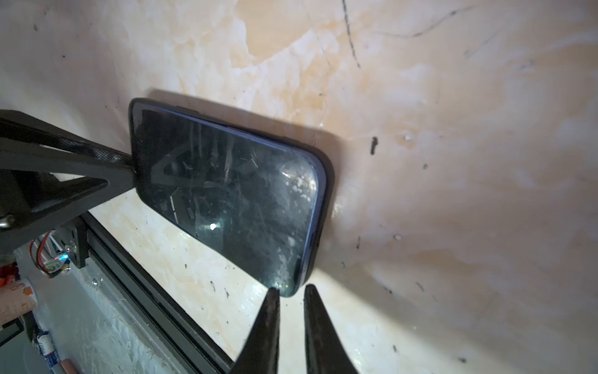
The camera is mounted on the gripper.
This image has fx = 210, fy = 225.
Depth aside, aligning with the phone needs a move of 1.0 inches left and 1.4 inches up.
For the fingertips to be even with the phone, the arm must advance 1.3 inches.
